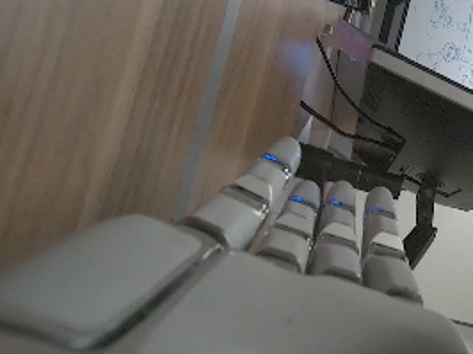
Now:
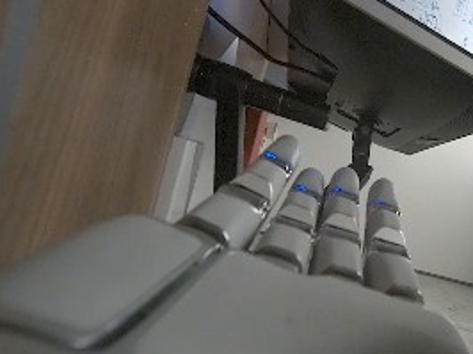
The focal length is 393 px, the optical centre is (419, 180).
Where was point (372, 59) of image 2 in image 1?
[438, 130]
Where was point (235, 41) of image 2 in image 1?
[310, 119]
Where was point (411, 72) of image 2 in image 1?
out of view
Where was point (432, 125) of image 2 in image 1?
out of view
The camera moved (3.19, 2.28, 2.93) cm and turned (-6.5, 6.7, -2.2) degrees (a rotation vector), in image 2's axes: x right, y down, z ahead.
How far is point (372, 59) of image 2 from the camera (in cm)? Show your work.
Match in image 1: (438, 130)
Lens distortion: small, but non-square pixels can throw off triangulation
Depth by eye ≈ 58.7 cm
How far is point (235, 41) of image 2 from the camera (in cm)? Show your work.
Match in image 1: (310, 119)
Lens distortion: small, but non-square pixels can throw off triangulation
Depth by eye ≈ 73.5 cm
